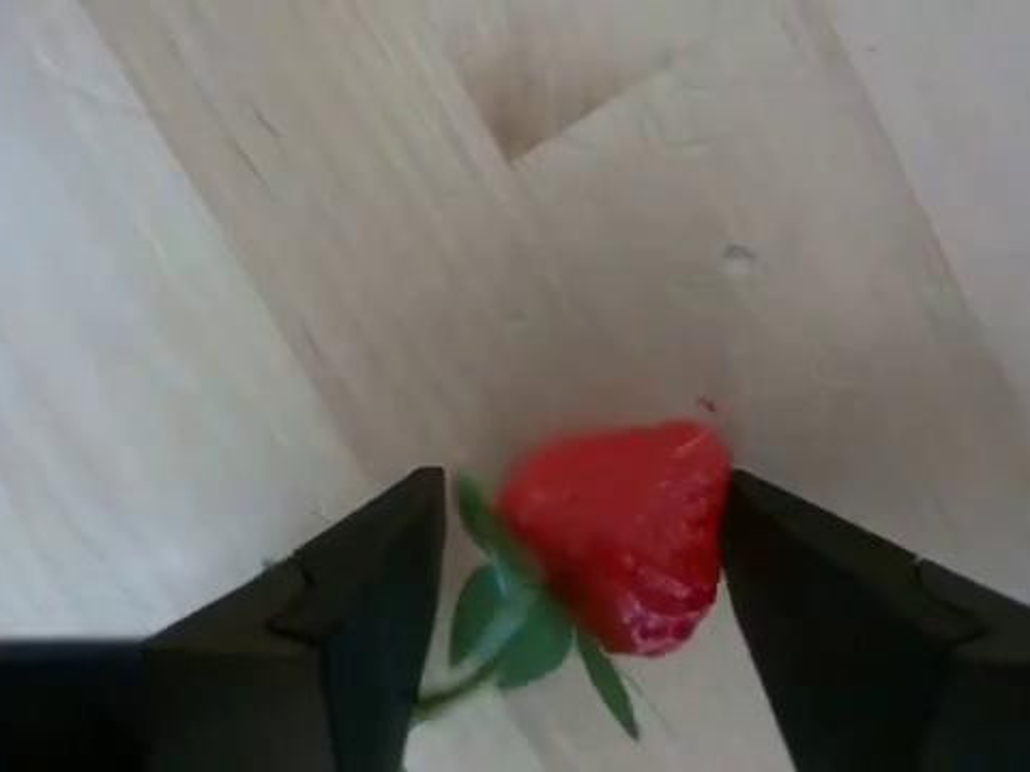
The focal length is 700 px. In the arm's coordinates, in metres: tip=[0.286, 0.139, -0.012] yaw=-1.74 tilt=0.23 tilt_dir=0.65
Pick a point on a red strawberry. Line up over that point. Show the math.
Red strawberry: pixel (621, 530)
Going straight down, the gripper lands at: (591, 501)
Gap right in the image ≈ 0.005 m
Gap up in the image ≈ 0.002 m
Image right, in the arm's axes = (cos(yaw), sin(yaw)) = (cos(-1.74), sin(-1.74)) = (-0.168, -0.986)
Image up, in the arm's axes = (-sin(yaw), cos(yaw)) = (0.986, -0.168)
Move = gap right × image right + gap up × image up = 0.005 × (-0.168, -0.986) + 0.002 × (0.986, -0.168) = (0.001, -0.005) m
Target = tip + move = (0.286, 0.139) + (0.001, -0.005) = (0.287, 0.134) m
Distance to move = √(0.001² + (-0.005)²) = 0.005 m
Lined up already (within 0.02 m)? 0.005 < 0.02, so yes
